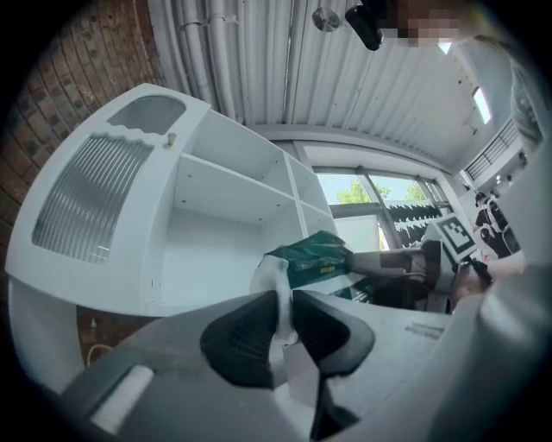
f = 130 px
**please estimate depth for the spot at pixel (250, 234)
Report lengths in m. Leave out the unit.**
0.57

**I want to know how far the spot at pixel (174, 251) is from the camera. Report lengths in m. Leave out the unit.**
0.35

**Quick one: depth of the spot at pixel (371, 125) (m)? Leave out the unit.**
1.27

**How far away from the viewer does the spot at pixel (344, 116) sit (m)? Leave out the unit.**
1.22

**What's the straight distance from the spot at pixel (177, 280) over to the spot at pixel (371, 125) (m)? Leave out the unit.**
2.34

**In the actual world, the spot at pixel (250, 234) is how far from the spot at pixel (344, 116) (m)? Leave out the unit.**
1.75

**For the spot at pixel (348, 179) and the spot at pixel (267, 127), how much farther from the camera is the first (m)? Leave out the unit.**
0.34

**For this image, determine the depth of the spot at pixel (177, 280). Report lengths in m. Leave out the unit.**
0.32

